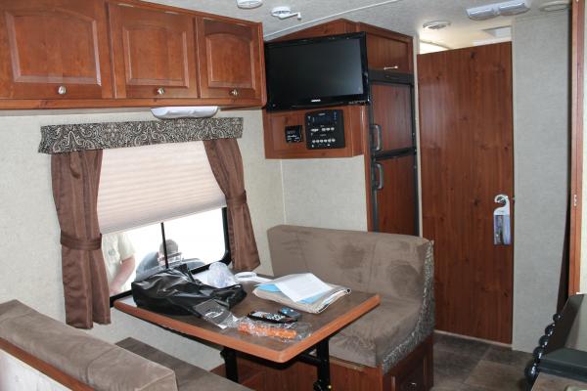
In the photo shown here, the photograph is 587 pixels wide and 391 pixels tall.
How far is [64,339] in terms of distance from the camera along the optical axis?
1.87 metres

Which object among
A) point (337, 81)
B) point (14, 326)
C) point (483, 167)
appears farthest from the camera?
point (483, 167)

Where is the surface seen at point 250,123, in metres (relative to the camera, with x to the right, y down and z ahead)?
(-0.31, -0.52, 3.64)

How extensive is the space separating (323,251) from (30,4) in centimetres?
224

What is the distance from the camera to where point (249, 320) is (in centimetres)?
230

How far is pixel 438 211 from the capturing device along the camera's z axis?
13.3 feet

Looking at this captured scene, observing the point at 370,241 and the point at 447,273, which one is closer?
the point at 370,241

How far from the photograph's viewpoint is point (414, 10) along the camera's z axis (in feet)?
10.1

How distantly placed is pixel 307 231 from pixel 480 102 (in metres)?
1.62

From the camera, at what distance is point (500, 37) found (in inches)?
175

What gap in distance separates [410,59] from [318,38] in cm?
111

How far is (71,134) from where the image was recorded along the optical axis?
99.7 inches

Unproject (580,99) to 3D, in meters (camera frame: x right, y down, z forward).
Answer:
(1.18, -0.39, 2.06)

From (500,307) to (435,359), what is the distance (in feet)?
2.12

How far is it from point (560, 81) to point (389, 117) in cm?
113

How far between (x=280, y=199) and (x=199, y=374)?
167 cm

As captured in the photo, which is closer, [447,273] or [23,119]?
[23,119]

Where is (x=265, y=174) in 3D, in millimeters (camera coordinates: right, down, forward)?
(-209, -157, 3770)

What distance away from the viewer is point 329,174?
11.9 feet

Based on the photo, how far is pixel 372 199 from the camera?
352 centimetres

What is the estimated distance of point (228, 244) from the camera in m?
3.56

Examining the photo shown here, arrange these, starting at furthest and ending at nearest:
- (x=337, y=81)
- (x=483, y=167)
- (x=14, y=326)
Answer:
(x=483, y=167) > (x=337, y=81) > (x=14, y=326)
